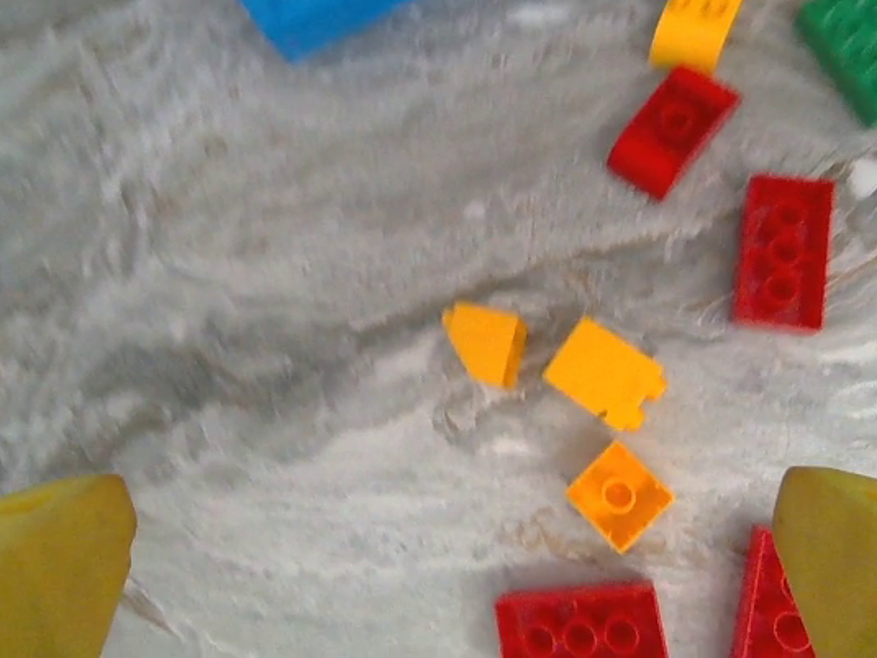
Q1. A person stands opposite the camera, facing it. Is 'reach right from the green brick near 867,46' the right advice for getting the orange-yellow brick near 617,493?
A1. Yes

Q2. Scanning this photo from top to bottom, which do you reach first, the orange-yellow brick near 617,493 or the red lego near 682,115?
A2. The red lego

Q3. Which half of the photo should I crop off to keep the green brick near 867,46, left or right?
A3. Left

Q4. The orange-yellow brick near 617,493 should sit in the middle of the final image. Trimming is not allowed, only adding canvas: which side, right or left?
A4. Right

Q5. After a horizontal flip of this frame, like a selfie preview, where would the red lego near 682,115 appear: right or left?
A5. Left

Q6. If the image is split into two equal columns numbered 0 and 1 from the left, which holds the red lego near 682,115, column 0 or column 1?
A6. Column 1

